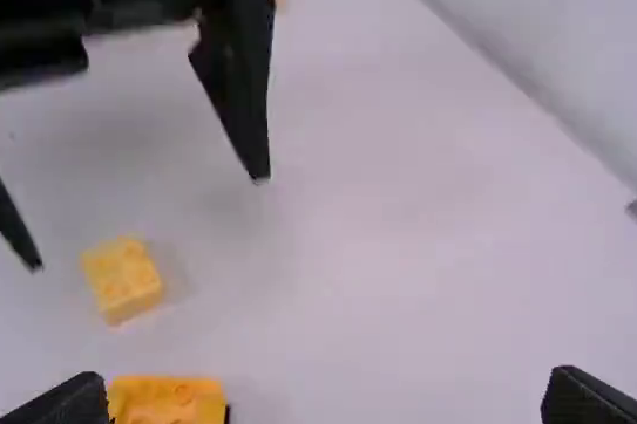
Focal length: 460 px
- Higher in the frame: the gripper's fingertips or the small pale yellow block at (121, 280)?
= the small pale yellow block at (121, 280)
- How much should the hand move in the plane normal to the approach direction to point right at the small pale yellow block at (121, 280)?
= 10.7cm to the left, 5.7cm down
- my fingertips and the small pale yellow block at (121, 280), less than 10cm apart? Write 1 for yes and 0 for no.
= 0
